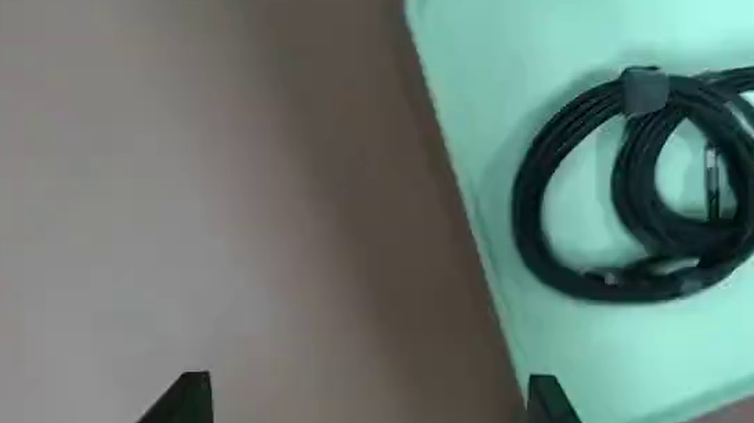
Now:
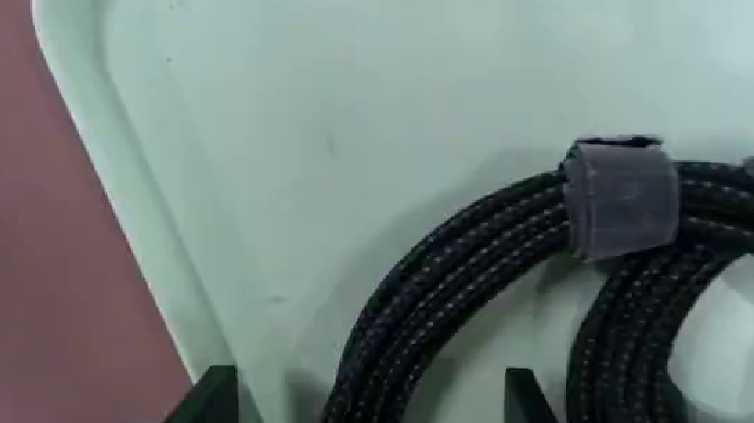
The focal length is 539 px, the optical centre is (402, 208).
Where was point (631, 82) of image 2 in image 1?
[642, 55]
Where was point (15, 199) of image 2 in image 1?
[361, 95]
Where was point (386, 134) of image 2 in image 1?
[538, 73]
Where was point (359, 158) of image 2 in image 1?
[525, 83]
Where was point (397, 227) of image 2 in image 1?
[539, 116]
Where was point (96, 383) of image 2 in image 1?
[387, 191]
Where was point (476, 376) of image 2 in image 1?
[569, 189]
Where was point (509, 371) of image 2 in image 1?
on the gripper
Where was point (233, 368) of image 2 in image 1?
on the gripper
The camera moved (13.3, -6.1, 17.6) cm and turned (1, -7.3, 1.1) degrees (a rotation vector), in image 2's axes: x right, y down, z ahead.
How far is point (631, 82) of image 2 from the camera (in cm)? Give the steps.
In image 1: (642, 55)
Lens distortion: small
Corrected for the turn = (642, 55) rotated by (-1, 7.3, -1.1) degrees = (725, 49)
Disparity in x = 725 - 631 = 94 px
Pixels from centre = 725 - 402 = 323 px
Depth = (focal length · move right - pixels from centre · move ahead) / disparity = (539 · 13.3 - 323 · 17.6) / 94 = (7168.7 - 5684.8) / 94 = 1483.9 / 94 = 15.8 cm
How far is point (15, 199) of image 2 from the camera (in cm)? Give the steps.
In image 1: (361, 95)
Lens distortion: small
Corrected for the turn = (361, 95) rotated by (-1, 7.3, -1.1) degrees = (428, 105)
Disparity in x = 428 - 15 = 413 px
Pixels from centre = 428 - 402 = 26 px
Depth = (focal length · move right - pixels from centre · move ahead) / disparity = (539 · 13.3 - 26 · 17.6) / 413 = (7168.7 - 457.6) / 413 = 6711.1 / 413 = 16.2 cm
